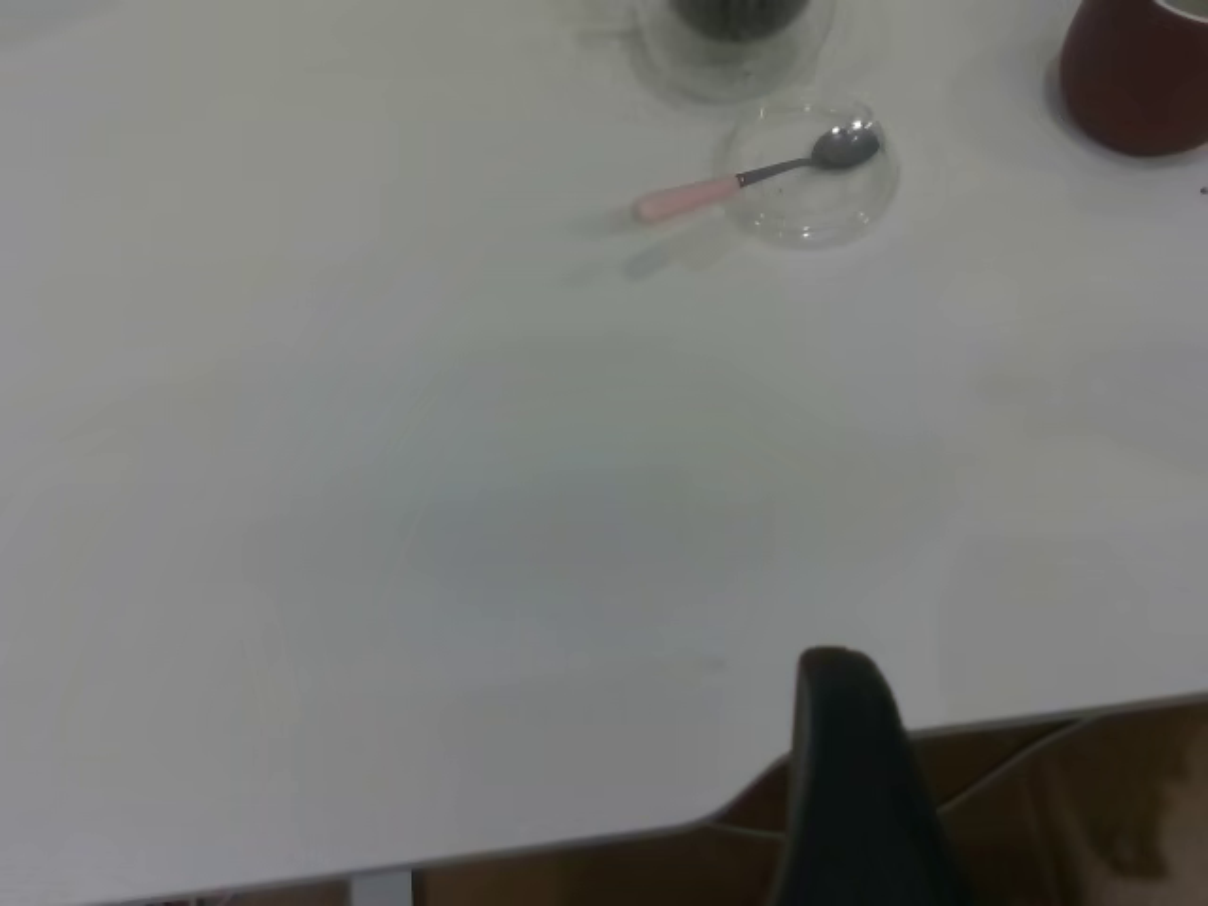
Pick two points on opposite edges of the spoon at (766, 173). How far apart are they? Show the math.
True size ≈ 13.0 cm
Endpoints: (637, 216), (879, 136)
Size in pixels = √((879 − 637)² + (216 − 136)²) = 255 px
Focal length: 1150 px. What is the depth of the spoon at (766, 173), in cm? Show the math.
Distance from the camera = focal length × true size / size in pixels = 1150 × 13.0 / 255 = 58.6 cm
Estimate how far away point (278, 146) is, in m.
0.599
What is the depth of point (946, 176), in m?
0.579
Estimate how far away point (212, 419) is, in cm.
53.2
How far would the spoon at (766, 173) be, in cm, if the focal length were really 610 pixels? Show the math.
Distance from the camera = focal length × true size / size in pixels = 610 × 13.0 / 255 = 31.1 cm
